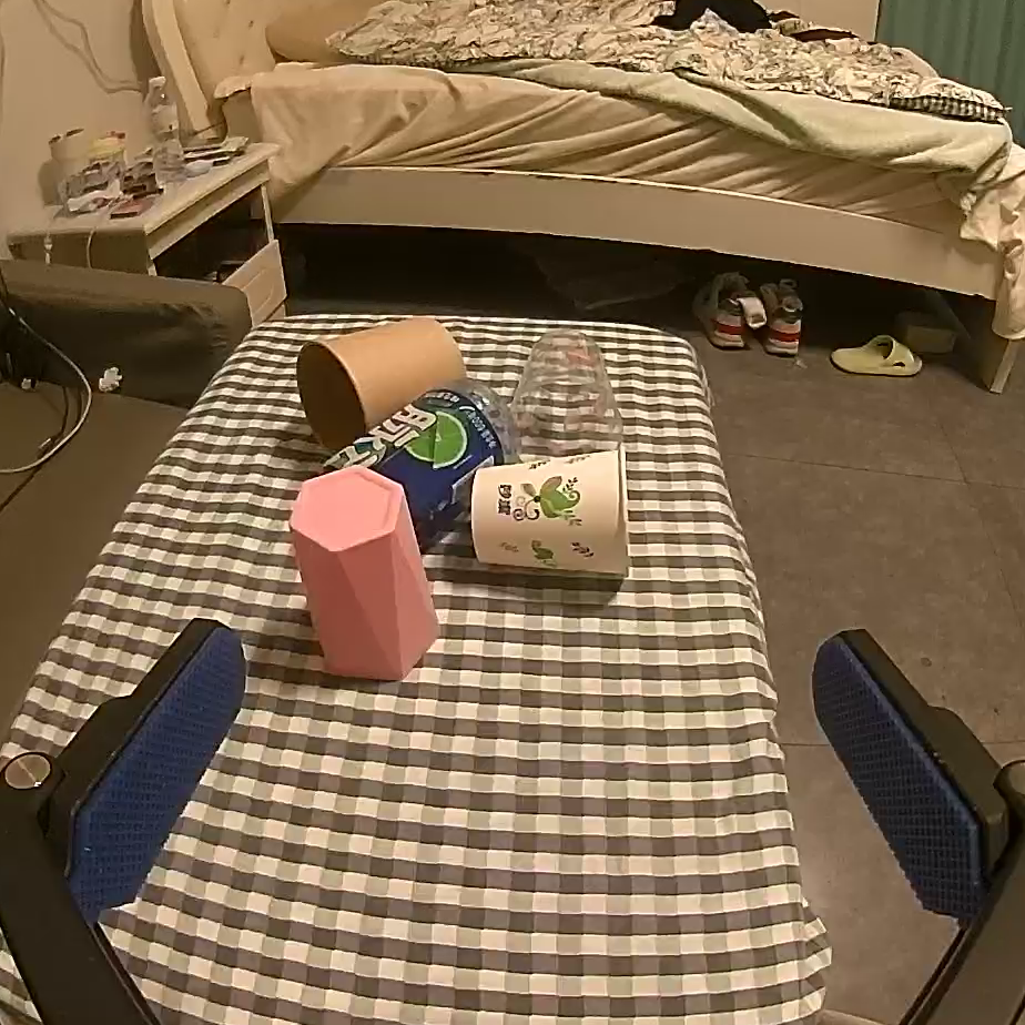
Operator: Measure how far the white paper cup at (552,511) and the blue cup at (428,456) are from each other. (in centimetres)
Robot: 7.5
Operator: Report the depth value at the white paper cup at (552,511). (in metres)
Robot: 0.344
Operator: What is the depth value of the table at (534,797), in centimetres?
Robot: 27.4
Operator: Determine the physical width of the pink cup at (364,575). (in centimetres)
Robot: 5.6
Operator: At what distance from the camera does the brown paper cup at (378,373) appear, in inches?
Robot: 16.0
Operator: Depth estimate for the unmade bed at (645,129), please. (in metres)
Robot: 1.280
